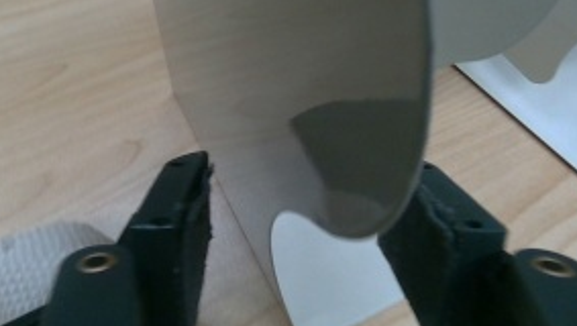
the point at (113, 131) distance from lens	20.6 centimetres.
the point at (160, 139) z distance from camera	20.6 centimetres.
the point at (565, 188) depth (from camera)	21.5 centimetres.
direct distance the point at (565, 188)–the point at (565, 155)	1.8 centimetres.
the point at (388, 288) depth (from camera)	18.3 centimetres.
the point at (565, 155) distance to camera	22.3 centimetres.
the point at (7, 168) depth	19.1 centimetres.
the point at (237, 233) distance to camera	18.8 centimetres.
